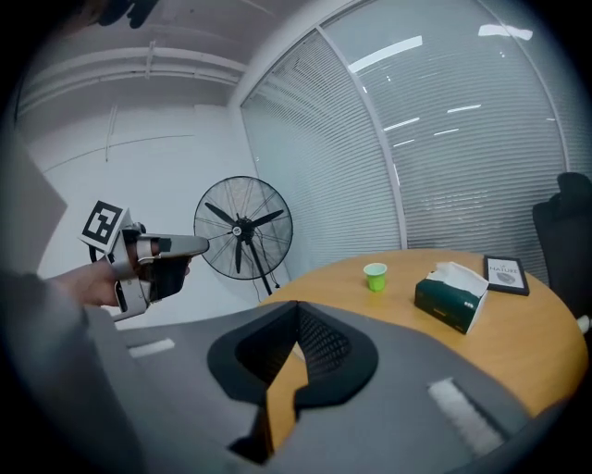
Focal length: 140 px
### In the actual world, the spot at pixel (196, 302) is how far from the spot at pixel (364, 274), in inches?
About 52.1 inches

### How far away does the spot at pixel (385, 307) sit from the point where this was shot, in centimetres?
About 33.3 centimetres

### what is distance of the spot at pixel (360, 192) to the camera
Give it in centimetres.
About 74.8 centimetres

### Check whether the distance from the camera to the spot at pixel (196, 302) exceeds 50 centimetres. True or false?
True

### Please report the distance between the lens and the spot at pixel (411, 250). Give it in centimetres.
About 57.0 centimetres

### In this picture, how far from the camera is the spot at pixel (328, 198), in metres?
About 0.895 metres

